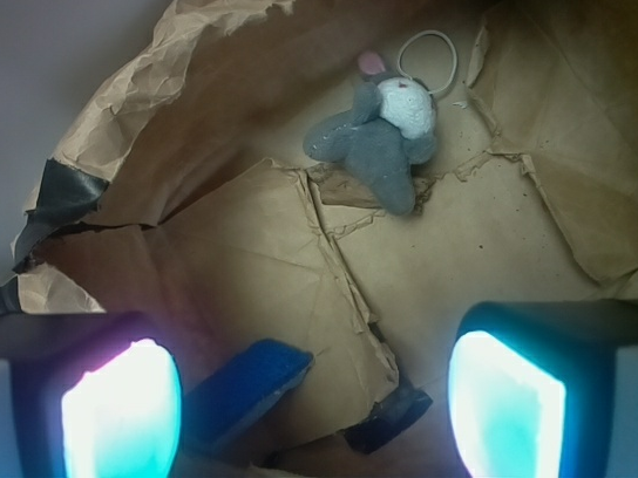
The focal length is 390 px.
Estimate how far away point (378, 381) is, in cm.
19.8
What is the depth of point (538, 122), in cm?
18.3
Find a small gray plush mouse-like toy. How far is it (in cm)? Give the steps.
Position in the image: (379, 138)
Edge pixels: (355, 177), (419, 85)
Size in the image = √((419 - 355)² + (177 - 85)²) = 112 px
Actual size ≈ 4.9 cm
Distance = focal length × actual size / size in the image = 390 × 4.9 / 112 = 17.1 cm
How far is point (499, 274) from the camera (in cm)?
18.9
